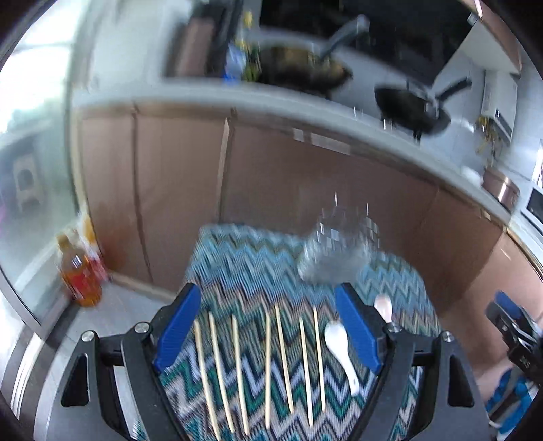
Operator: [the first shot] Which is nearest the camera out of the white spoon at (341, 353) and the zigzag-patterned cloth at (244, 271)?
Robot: The white spoon.
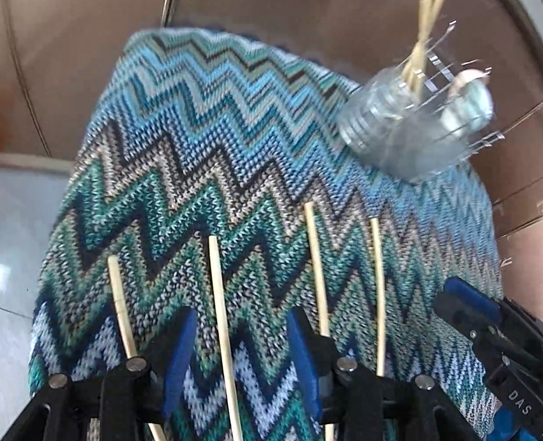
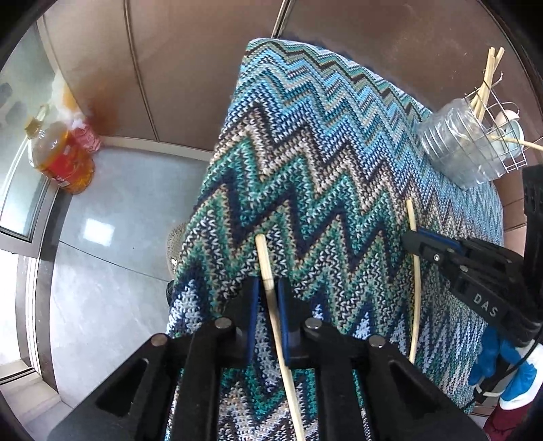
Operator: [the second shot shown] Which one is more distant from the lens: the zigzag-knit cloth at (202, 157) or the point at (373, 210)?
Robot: The point at (373, 210).
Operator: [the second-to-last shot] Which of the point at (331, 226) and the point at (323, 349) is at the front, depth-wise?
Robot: The point at (323, 349).
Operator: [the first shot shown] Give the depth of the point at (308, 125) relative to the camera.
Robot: 38.8 cm.
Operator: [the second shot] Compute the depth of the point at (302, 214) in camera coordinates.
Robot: 20.5 cm.
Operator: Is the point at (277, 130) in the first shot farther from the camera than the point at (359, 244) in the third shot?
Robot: Yes.
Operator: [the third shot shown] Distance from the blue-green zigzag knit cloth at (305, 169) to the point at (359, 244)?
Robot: 6.5 cm.
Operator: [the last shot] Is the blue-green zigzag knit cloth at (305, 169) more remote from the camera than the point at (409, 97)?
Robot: No.
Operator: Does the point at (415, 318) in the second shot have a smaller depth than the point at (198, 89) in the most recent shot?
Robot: Yes.
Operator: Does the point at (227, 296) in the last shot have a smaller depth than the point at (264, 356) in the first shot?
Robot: Yes.
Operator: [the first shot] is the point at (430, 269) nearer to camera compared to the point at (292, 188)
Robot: No.
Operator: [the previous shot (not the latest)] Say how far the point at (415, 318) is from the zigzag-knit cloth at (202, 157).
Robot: 23.3 cm.
